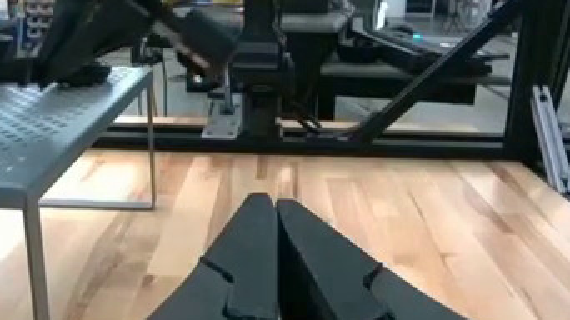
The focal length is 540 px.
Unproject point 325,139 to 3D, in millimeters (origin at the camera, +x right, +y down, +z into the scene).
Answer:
(55, -30, 768)

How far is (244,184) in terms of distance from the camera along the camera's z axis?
2.150ft

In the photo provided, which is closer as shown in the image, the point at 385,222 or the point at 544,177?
the point at 385,222

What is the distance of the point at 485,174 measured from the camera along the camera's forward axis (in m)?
0.720

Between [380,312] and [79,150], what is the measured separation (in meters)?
0.288

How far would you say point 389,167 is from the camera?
73.3 cm

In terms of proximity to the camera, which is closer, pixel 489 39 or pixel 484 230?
pixel 484 230

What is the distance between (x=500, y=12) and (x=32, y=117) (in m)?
0.621

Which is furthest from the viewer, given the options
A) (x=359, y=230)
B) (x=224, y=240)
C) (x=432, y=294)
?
(x=359, y=230)

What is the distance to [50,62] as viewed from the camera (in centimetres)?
33.6

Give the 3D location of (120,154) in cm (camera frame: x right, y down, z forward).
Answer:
(-22.9, -0.8, 73.2)

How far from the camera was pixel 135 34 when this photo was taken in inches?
14.11

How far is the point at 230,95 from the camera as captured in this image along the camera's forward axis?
79.2cm

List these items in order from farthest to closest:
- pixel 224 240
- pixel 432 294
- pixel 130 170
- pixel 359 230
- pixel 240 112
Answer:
pixel 240 112 > pixel 130 170 > pixel 359 230 > pixel 432 294 > pixel 224 240

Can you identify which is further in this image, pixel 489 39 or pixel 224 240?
pixel 489 39

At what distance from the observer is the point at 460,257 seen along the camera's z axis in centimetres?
51.6

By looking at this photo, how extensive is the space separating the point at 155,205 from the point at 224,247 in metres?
0.527

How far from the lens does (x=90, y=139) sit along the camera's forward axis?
340mm

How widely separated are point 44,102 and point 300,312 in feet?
1.205

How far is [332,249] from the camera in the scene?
8.3 centimetres

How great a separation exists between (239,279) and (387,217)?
530mm

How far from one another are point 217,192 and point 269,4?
255 millimetres

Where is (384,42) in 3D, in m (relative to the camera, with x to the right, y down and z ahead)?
(0.193, -0.233, 1.078)
